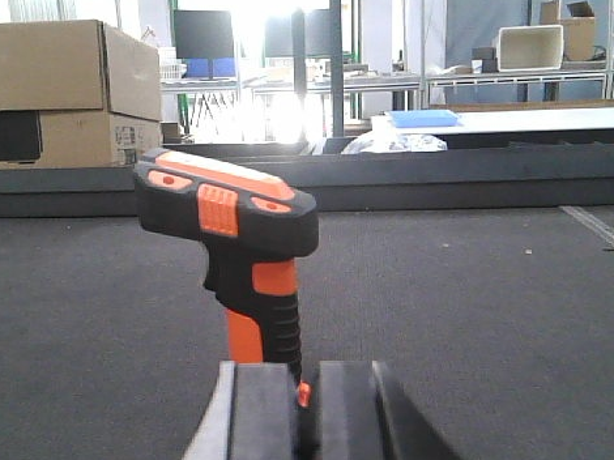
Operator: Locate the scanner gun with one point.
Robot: [238, 250]
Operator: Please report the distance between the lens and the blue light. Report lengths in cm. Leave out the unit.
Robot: not in this picture
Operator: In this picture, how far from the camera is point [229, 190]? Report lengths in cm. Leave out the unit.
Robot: 35.1
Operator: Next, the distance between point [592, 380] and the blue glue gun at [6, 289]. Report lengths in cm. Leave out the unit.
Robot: not visible
